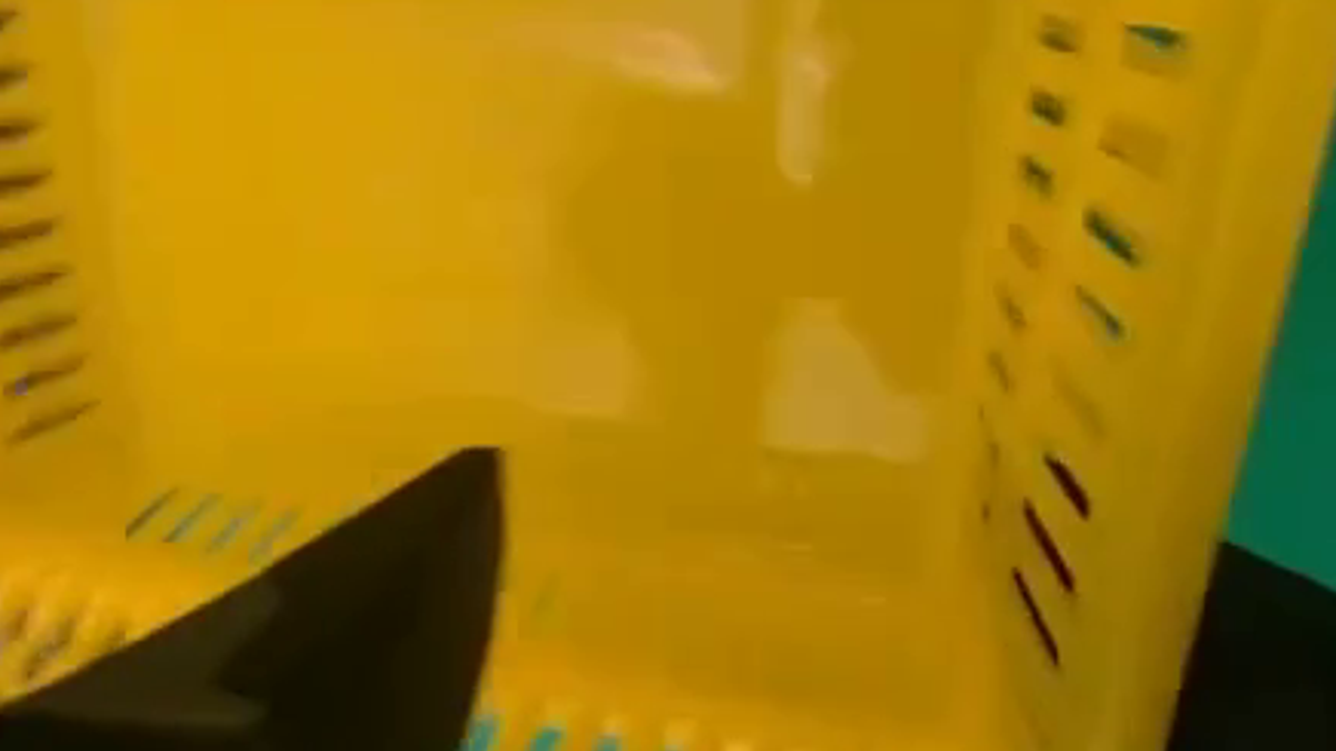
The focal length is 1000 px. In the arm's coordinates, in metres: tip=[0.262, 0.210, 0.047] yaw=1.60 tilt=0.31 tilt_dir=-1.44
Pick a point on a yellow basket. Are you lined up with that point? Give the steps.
Yellow basket: pixel (546, 219)
Spot straight below the gripper: (812, 383)
Error right in the image ≈ -0.038 m
Error up in the image ≈ 0.021 m
Image right, in the arm's axes = (cos(yaw), sin(yaw)) = (cos(1.60), sin(1.60)) = (-0.029, 1.000)
Image up, in the arm's axes = (-sin(yaw), cos(yaw)) = (-1.000, -0.029)
Move = error right × image right + error up × image up = -0.038 × (-0.029, 1.000) + 0.021 × (-1.000, -0.029) = (-0.020, -0.039) m
Goal = tip + move = (0.262, 0.210) + (-0.020, -0.039) = (0.242, 0.171) m
Length of the move = √((-0.020)² + (-0.039)²) = 0.044 m
Lined up (within 0.02 m)? 0.044 ≥ 0.02, so no
